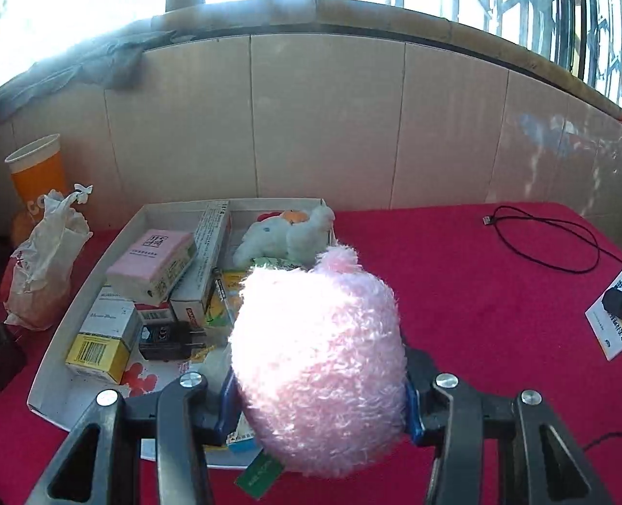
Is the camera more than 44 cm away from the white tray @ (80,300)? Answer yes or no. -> no
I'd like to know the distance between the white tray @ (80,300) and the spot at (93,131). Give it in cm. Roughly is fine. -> 23 cm
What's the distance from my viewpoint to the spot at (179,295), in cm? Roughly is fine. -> 23 cm
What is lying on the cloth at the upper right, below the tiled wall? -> A thin black cable
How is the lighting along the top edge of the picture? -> It is very bright and washed out, especially in the top left corner.
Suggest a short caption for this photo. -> Robot gripper holding a fluffy pink object
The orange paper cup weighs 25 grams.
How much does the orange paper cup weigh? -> 25 grams
